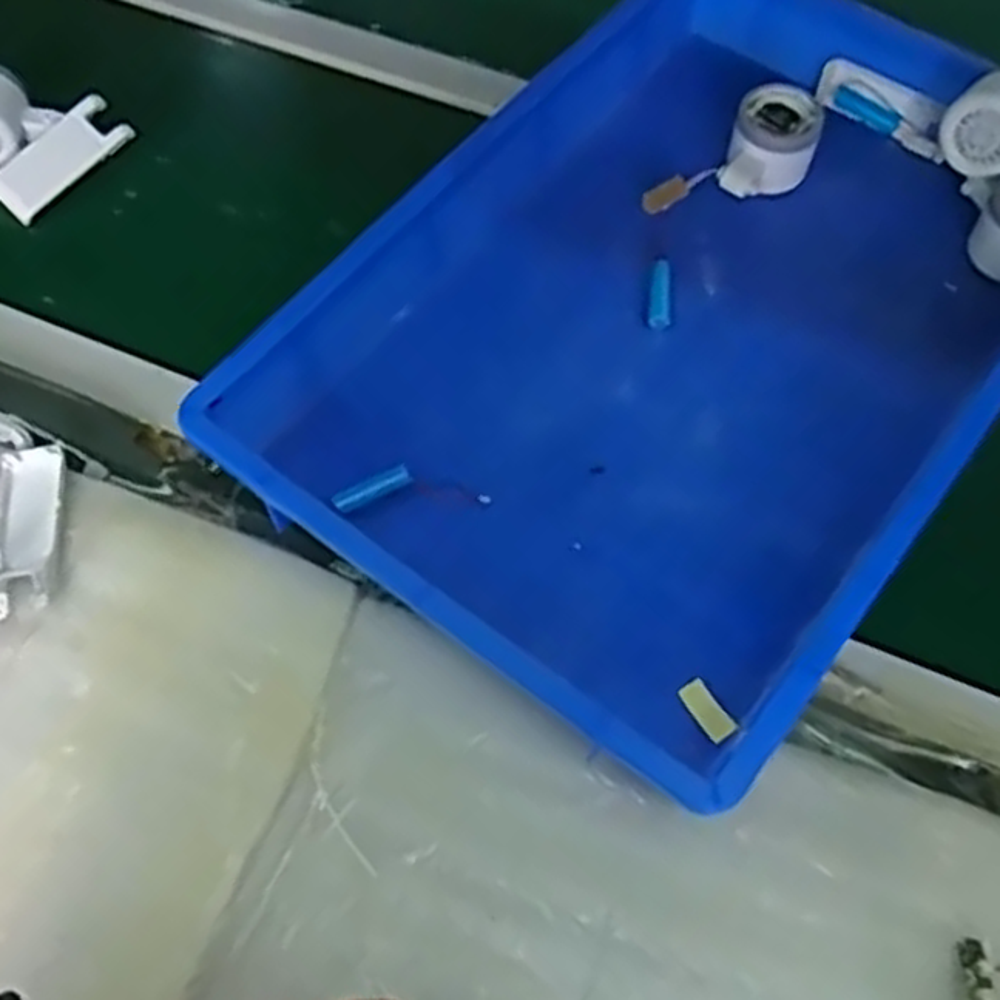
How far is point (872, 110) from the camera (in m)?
0.756
